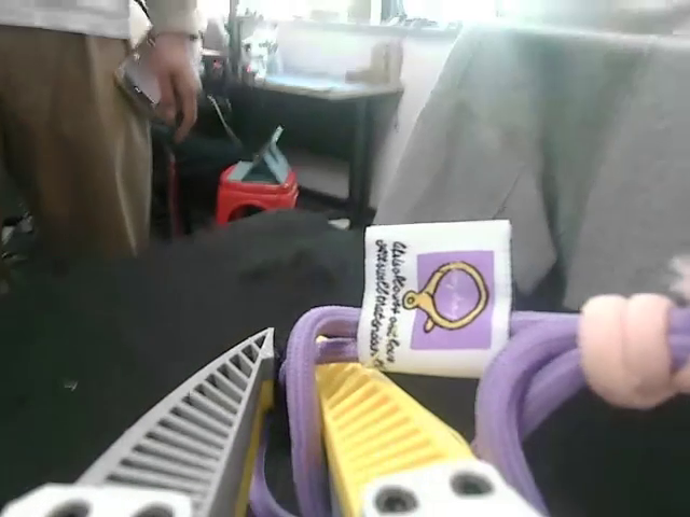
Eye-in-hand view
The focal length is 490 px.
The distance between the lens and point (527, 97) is 559 millimetres.
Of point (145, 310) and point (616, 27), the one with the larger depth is point (616, 27).
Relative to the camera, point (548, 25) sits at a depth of 524 millimetres.
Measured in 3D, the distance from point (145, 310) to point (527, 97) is 467 millimetres.
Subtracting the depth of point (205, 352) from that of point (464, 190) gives 281 millimetres.
